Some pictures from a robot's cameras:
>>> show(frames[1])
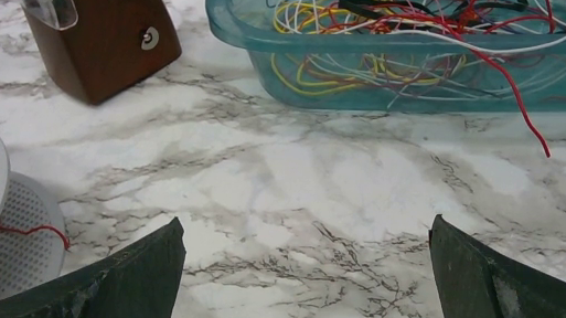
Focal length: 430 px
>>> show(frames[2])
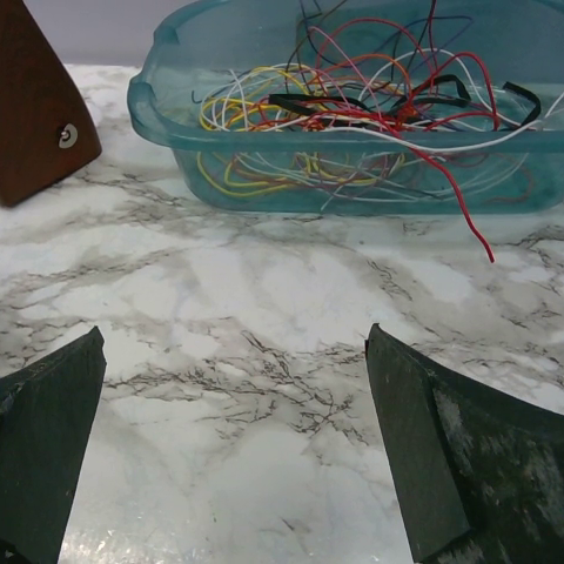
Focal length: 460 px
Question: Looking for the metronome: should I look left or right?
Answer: left

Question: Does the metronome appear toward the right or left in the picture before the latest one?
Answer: left

